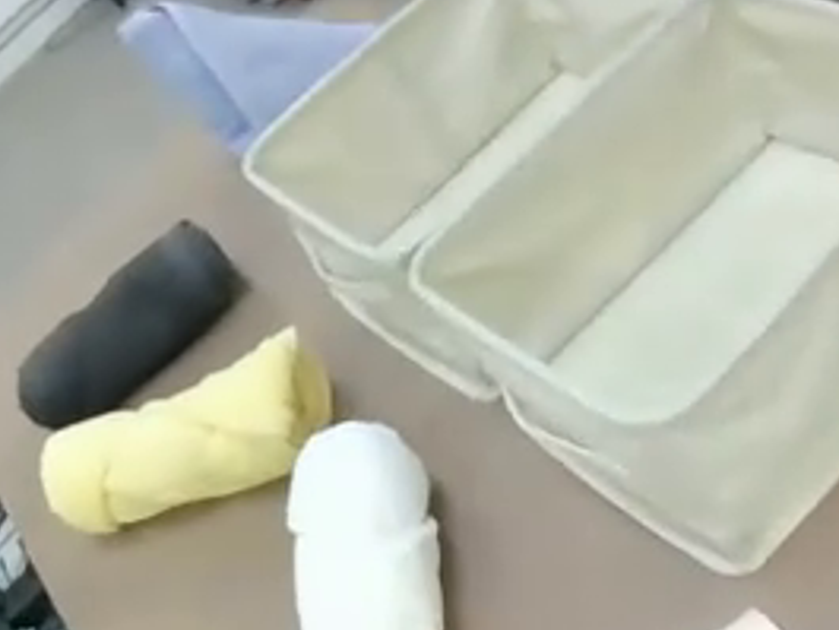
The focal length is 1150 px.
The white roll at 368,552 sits 24.8 inches from the camera.
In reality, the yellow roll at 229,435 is 3.0 inches wide.
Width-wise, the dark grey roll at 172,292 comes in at 3.1 inches.
